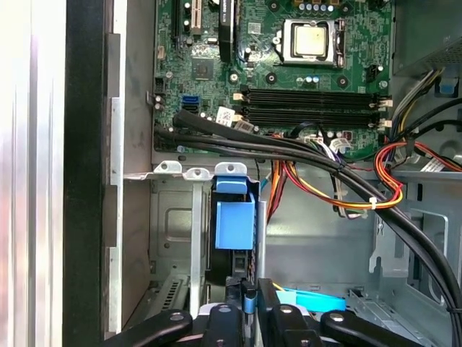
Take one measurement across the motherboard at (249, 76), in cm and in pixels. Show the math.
Real span ~ 24.4 cm
Endpoints: (155, 74), (388, 79)
Span in pixels = sqrt((388 - 155)**2 + (79 - 74)**2) = 233 px
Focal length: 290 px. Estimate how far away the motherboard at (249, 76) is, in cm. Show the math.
Depth = focal length * real span / span in pixels = 290 * 24.4 / 233 = 30.4 cm
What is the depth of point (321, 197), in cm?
23.0
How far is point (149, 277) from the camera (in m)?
0.30
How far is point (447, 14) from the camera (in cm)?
23.3
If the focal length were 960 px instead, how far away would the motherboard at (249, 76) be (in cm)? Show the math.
Depth = focal length * real span / span in pixels = 960 * 24.4 / 233 = 100.5 cm
